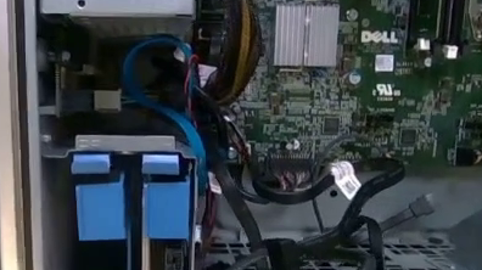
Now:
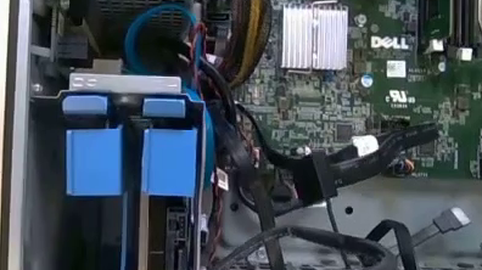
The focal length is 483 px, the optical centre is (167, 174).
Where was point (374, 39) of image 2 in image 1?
[364, 34]
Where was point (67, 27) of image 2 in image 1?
[69, 74]
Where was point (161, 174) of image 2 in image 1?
[159, 220]
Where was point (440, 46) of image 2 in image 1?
[426, 46]
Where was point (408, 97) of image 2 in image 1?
[394, 91]
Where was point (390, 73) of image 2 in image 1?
[378, 67]
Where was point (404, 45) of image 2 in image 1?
[394, 39]
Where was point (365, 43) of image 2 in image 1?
[356, 38]
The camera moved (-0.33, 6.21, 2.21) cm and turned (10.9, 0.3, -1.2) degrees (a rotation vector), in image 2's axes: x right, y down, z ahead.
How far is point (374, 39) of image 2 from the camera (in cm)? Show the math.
Same point in image 1: (364, 34)
Lens distortion: small
With the camera's turn undone = (364, 34) rotated by (-10.9, -0.3, 1.2) degrees = (356, 134)
Disparity in y = 134 - 39 = 95 px
Pixels from centre = 134 - 174 = -40 px
Depth = (focal length * move down - pixels from centre * move ahead) / disparity = (483 * 6.21 - (-40) * 2.21) / 95 = (2999.43 - (-88.4)) / 95 = 3087.83 / 95 = 32.5 cm
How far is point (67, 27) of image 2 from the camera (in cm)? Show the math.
Same point in image 1: (69, 74)
Lens distortion: small
With the camera's turn undone = (69, 74) rotated by (-10.9, -0.3, 1.2) degrees = (70, 165)
Disparity in y = 165 - 27 = 138 px
Pixels from centre = 165 - 174 = -9 px
Depth = (focal length * move down - pixels from centre * move ahead) / disparity = (483 * 6.21 - (-9) * 2.21) / 138 = (2999.43 - (-19.89)) / 138 = 3019.32 / 138 = 21.9 cm
